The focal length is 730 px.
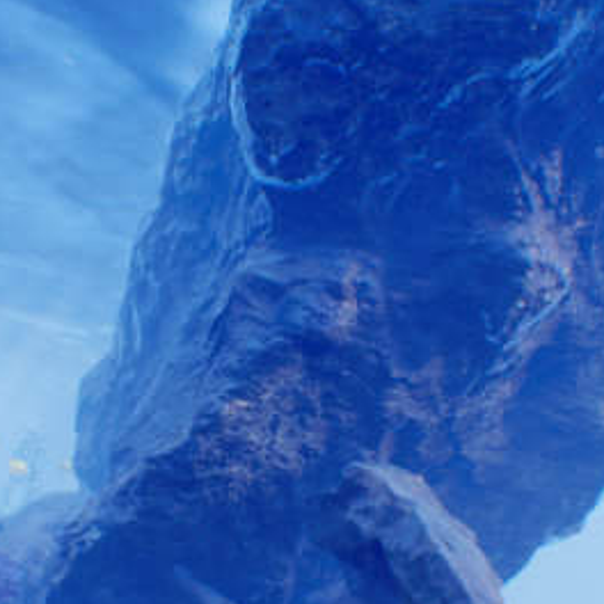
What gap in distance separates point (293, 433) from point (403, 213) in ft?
9.51

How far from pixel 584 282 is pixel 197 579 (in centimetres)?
581

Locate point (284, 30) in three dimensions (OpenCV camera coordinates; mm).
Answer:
(-203, -2422, 7360)

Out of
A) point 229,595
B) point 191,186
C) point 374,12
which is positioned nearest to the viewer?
point 374,12

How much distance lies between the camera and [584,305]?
9288 mm

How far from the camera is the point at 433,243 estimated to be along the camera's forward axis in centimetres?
857

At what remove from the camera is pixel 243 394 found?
7.69 m

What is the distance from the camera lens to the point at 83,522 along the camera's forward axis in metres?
7.77

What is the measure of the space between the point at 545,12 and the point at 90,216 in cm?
1657

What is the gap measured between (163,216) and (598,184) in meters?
6.92

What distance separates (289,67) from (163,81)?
8408mm

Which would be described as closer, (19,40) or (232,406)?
(232,406)

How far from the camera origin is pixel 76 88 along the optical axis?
52.3ft

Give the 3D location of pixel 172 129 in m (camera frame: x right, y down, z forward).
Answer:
(-2.23, -2.77, 12.87)

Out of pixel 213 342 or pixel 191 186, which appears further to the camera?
pixel 191 186

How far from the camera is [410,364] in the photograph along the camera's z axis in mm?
8328

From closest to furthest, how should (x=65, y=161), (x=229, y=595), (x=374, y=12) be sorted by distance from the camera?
(x=374, y=12) < (x=229, y=595) < (x=65, y=161)

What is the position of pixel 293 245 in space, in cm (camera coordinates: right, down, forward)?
(-13, -57, 870)

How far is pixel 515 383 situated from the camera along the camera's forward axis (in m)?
9.24

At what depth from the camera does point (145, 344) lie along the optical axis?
13407 millimetres

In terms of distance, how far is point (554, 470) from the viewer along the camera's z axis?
996cm

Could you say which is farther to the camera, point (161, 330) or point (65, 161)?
point (65, 161)

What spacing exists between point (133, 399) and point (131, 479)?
217 inches
